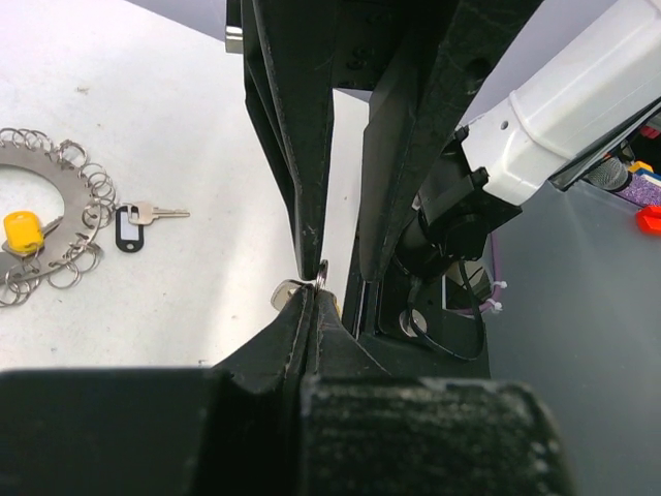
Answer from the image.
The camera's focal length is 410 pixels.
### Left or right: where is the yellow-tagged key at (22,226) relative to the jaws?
Left.

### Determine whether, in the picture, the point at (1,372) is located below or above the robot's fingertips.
Below.

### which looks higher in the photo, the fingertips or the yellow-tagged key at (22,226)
The yellow-tagged key at (22,226).

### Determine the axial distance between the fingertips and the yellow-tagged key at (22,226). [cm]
12.9 cm.

